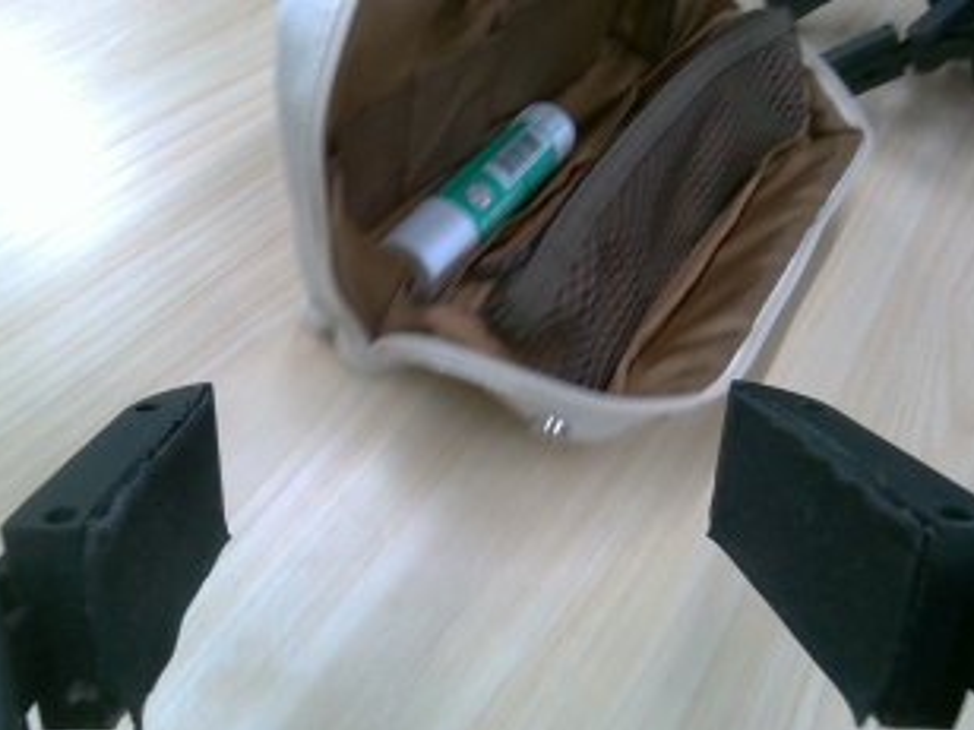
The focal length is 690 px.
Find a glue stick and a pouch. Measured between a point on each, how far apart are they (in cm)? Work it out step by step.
Glue stick: at (453, 219), depth: about 22.4 cm
Pouch: at (605, 317), depth: about 20.0 cm
Offset in the image plane: about 5.4 cm
Depth offset = 22.4 - 20.0 = 2.4 cm
Total distance = sqrt(offset in the image plane^2 + depth offset^2) = sqrt(5.4^2 + 2.4^2) = 5.9 cm
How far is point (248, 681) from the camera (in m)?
0.17
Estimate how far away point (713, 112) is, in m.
0.22
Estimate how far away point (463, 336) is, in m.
0.18
